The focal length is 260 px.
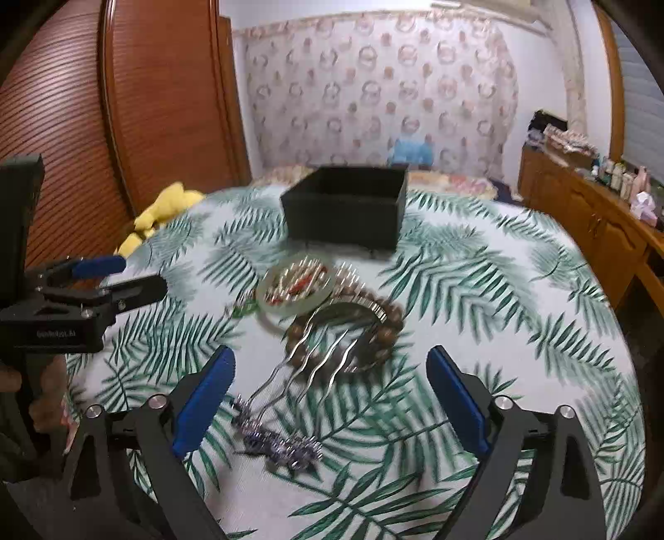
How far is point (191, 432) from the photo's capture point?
62mm

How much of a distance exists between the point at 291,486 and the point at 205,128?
142.8cm

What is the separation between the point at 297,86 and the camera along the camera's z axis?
1.709 metres

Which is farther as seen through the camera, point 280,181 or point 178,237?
point 280,181

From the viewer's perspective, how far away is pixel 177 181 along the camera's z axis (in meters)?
0.957

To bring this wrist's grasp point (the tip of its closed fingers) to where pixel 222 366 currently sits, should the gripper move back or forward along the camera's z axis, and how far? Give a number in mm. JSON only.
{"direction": "back", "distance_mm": 34}

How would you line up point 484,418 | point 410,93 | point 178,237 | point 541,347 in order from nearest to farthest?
point 484,418 < point 541,347 < point 178,237 < point 410,93

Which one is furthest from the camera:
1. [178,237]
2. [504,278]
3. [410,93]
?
[410,93]

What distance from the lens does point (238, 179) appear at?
139.8cm

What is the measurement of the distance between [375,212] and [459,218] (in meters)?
0.153

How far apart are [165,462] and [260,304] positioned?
167 millimetres

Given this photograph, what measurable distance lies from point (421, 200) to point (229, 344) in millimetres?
329

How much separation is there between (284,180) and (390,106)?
1.155 metres

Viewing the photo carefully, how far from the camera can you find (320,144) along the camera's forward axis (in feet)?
6.638

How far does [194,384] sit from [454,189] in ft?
4.529

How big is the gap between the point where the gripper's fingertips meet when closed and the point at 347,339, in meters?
0.057

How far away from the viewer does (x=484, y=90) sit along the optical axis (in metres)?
1.291

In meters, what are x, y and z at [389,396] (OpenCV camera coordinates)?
(0.037, 0.073, 0.146)

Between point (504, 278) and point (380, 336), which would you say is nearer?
point (380, 336)

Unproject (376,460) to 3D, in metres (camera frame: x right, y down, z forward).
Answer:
(0.025, 0.101, 0.116)

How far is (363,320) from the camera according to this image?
0.197 metres

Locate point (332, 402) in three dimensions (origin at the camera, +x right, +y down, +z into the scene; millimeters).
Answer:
(1, 77, 148)

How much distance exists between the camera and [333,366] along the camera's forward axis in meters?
0.168

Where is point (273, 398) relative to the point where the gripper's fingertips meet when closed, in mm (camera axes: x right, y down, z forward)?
(-39, 41, 24)

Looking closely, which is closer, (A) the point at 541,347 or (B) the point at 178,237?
(A) the point at 541,347

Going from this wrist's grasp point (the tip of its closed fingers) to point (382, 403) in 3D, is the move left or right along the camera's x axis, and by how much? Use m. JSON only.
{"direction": "right", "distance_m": 0.031}

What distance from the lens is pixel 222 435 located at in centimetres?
13.2
